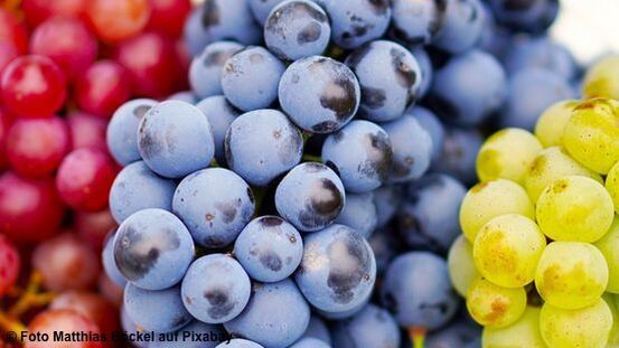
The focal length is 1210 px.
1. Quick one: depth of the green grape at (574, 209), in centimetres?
About 23.8 cm from the camera.
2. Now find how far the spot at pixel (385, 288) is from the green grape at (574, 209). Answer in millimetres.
It's about 57 mm.
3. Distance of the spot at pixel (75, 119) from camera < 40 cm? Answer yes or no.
Yes.
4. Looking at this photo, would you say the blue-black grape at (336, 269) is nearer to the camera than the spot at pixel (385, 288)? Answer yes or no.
Yes.
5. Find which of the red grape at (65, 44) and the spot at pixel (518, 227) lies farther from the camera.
The red grape at (65, 44) is more distant.
